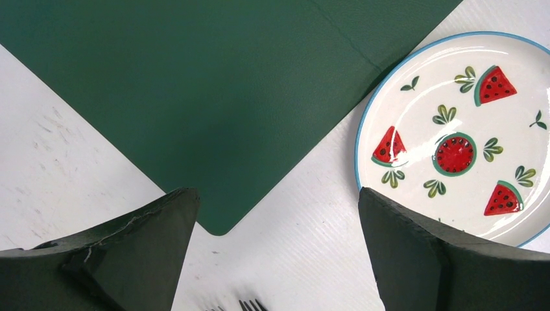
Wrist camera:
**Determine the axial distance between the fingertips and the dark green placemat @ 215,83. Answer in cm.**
About 13.7 centimeters, forward only.

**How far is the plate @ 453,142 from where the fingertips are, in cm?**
The plate @ 453,142 is 20.0 centimeters away.

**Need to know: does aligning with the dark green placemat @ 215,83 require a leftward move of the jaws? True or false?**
true

